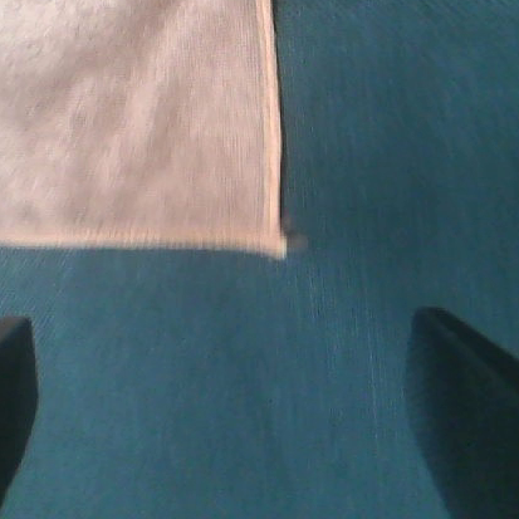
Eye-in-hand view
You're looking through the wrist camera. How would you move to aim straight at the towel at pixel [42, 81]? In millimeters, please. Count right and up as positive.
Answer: (-64, 27)
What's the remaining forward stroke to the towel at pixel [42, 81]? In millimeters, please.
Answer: 141
